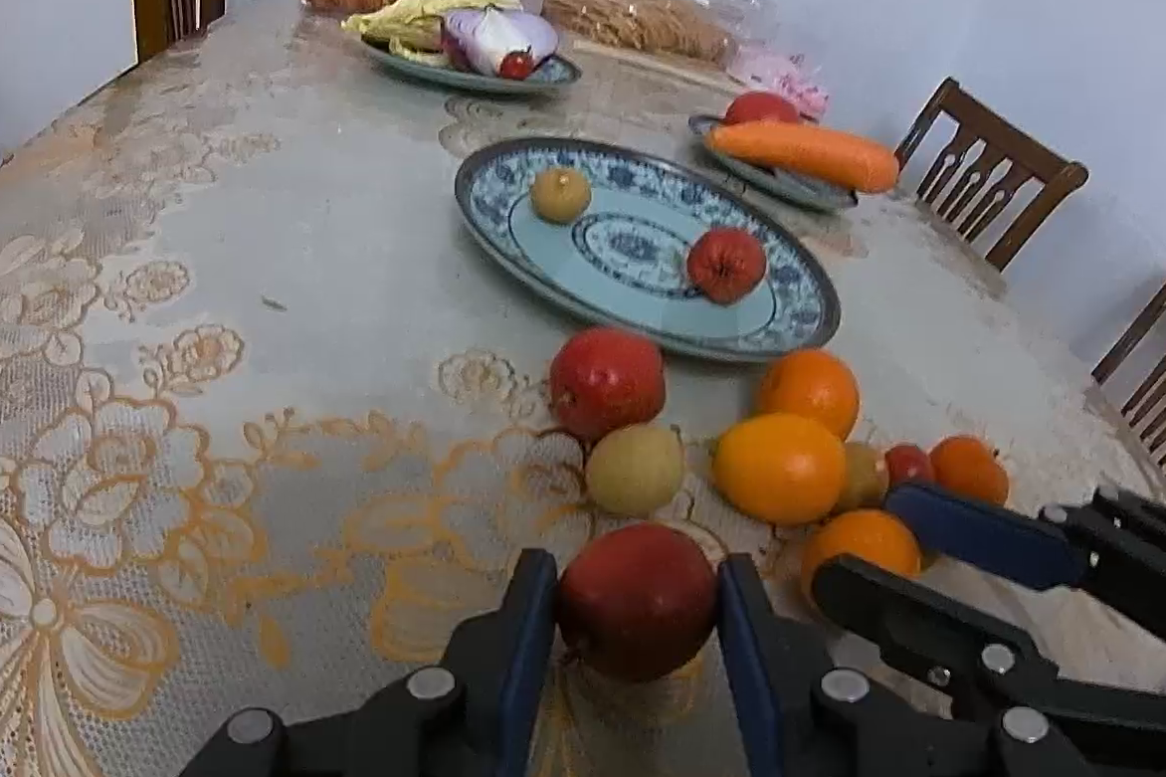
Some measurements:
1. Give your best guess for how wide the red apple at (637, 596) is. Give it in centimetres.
3.1 centimetres
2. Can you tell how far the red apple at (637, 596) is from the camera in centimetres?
10.5 centimetres
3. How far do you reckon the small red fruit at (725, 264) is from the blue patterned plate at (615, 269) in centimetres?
4.5 centimetres
